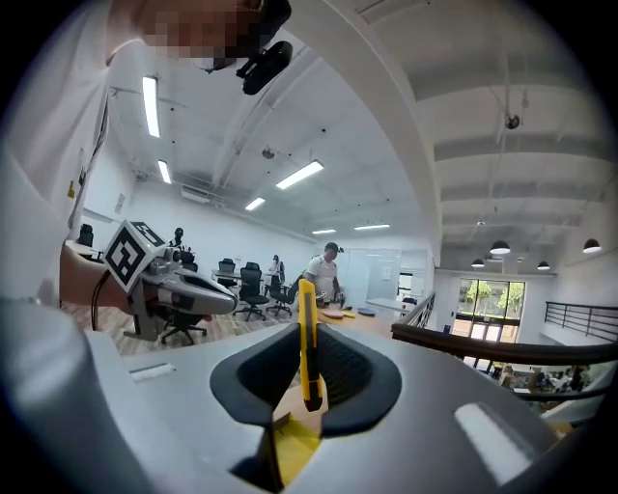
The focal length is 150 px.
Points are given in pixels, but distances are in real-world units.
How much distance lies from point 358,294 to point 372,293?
1.810 ft

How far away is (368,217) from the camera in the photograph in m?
5.577

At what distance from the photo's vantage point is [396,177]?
3.060 m

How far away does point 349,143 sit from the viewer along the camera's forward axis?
7.977 ft

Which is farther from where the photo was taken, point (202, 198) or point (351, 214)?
point (351, 214)

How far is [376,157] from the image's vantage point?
264.3 cm

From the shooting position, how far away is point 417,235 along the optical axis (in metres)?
4.426

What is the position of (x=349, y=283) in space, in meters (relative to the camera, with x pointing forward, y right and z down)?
(5.827, 1.664, 1.359)

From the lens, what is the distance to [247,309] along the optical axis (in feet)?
9.556

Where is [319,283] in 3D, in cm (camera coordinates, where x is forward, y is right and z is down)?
(213.4, 15.4, 49.0)

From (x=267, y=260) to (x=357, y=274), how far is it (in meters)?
3.713

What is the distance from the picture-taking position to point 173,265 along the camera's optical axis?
17.4cm

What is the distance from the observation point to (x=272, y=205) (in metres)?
5.874

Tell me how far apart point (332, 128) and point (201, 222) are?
484.4 centimetres

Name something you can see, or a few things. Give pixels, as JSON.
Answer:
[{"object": "utility knife", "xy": [307, 338]}]

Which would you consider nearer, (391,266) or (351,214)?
(391,266)

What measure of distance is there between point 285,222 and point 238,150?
3692mm

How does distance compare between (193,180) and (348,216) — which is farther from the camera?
(348,216)
